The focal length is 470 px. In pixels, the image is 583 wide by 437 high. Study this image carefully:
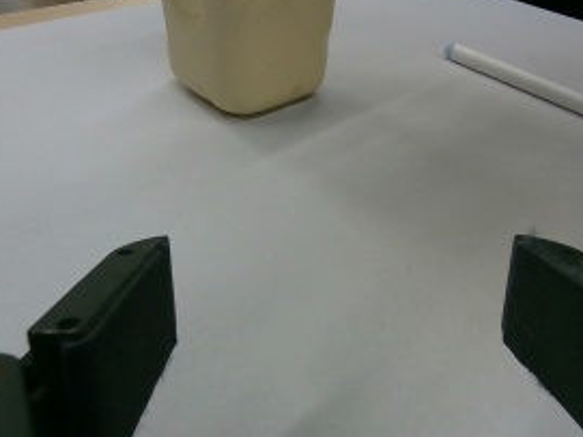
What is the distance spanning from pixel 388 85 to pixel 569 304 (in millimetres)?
290

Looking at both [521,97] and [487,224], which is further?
[521,97]

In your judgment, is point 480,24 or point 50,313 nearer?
point 50,313

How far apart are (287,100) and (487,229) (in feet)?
0.470

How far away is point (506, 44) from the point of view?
427 millimetres

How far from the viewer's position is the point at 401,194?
0.802 feet

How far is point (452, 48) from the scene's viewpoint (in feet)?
1.247

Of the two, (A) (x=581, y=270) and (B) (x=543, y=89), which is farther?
(B) (x=543, y=89)

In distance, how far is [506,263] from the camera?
0.688ft

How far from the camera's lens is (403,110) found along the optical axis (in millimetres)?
315

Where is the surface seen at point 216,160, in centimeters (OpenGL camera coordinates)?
(-4.1, 3.1, -25.6)

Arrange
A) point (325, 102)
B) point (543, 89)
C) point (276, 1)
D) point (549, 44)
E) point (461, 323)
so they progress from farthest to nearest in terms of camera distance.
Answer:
point (549, 44) → point (543, 89) → point (325, 102) → point (276, 1) → point (461, 323)

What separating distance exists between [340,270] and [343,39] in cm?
27.0

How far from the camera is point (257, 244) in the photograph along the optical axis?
0.208 metres

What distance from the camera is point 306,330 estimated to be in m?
0.176

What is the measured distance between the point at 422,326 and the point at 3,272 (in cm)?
16.7

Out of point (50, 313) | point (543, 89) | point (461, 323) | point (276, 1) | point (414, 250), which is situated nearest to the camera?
point (50, 313)

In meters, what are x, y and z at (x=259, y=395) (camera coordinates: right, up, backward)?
(-0.011, -0.059, -0.155)

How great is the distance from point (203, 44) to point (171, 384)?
0.612 feet

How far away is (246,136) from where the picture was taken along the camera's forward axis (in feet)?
0.905

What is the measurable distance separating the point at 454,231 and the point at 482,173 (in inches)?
2.36

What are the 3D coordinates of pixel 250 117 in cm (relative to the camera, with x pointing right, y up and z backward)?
(-2.5, 6.3, -29.3)

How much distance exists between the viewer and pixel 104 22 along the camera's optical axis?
396mm
